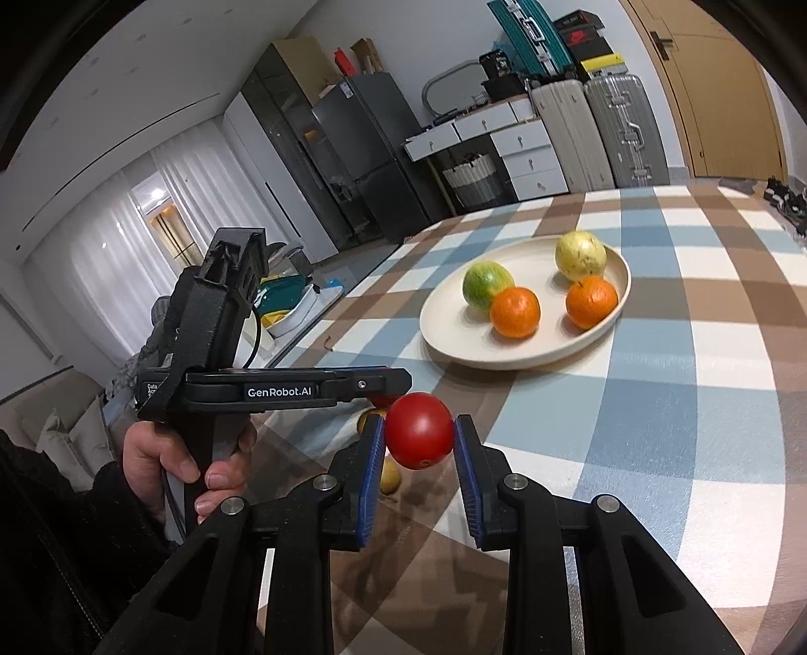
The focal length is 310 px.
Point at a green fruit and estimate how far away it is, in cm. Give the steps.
Position in the image: (485, 278)
Edges: (467, 302), (502, 266)
Apparent size = sqrt((502 - 467)^2 + (302 - 266)^2) = 50 px
True size ≈ 4.5 cm
Depth = focal length * true size / apparent size = 310 * 4.5 / 50 = 27.9 cm
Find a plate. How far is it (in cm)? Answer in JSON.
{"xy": [458, 330], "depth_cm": 29.2}
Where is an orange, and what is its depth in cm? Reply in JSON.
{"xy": [514, 308], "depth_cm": 22.5}
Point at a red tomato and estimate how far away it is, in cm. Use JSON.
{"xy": [418, 426], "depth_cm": 11.2}
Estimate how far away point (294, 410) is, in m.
0.321
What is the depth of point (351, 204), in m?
2.677
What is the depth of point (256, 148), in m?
2.538
